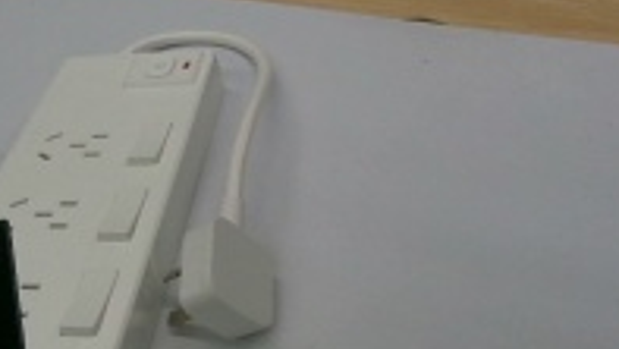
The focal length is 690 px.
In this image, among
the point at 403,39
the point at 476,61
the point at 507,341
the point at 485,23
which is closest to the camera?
the point at 507,341

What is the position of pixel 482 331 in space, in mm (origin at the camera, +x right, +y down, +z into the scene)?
(61, 56, 244)

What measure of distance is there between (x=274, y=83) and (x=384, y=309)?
0.524 ft

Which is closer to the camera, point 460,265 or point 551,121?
point 460,265

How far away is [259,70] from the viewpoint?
0.35 metres

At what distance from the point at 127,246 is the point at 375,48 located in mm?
192

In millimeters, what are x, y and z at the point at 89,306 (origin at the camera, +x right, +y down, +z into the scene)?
(-78, 47, 237)

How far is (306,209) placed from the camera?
0.981 ft

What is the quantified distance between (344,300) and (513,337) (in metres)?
0.06

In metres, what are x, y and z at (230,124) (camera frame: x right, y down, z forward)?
(-0.041, -0.025, 0.349)

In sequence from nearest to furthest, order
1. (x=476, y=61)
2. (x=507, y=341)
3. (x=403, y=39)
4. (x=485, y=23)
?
1. (x=507, y=341)
2. (x=476, y=61)
3. (x=403, y=39)
4. (x=485, y=23)

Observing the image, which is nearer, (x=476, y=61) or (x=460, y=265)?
(x=460, y=265)

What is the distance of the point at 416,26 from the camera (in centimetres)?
39.8

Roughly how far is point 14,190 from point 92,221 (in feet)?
0.15

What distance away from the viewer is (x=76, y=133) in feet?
1.04

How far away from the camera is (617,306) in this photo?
0.812 ft

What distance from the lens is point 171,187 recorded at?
28.3 centimetres

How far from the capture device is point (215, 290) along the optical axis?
0.23 metres

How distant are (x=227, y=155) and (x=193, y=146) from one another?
0.072ft

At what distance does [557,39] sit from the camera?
0.37m

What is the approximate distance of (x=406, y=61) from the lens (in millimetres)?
373

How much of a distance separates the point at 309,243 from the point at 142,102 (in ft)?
0.37
